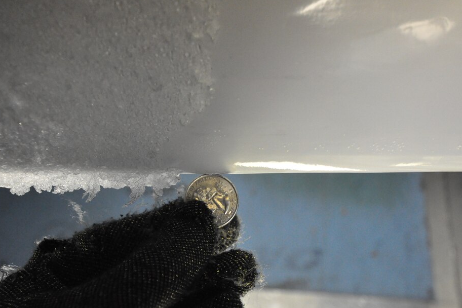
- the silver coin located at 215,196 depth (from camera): 9.2 inches
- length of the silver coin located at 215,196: 1.0 inches
